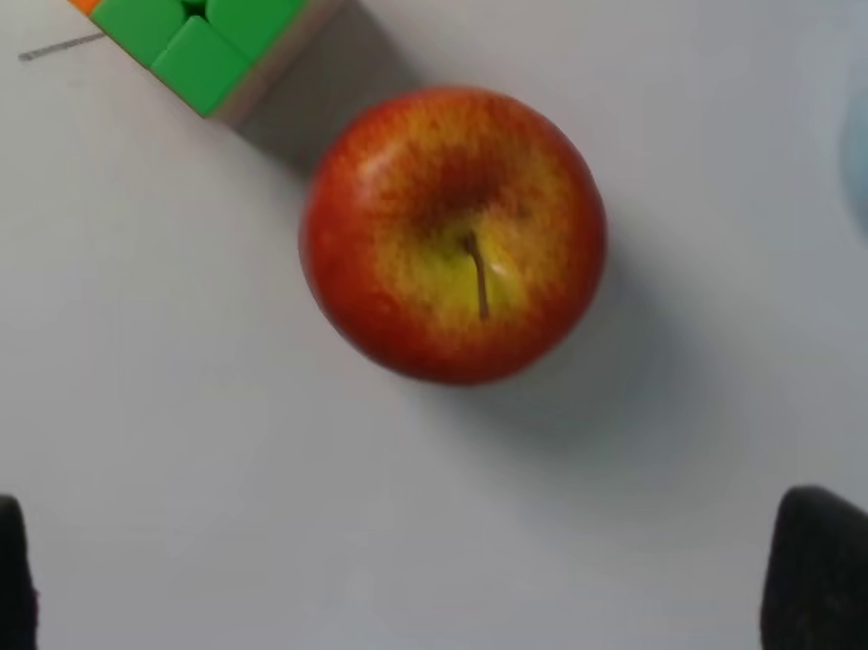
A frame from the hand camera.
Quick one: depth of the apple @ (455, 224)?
approximately 22.1 centimeters

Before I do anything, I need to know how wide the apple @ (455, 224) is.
approximately 7.1 centimeters

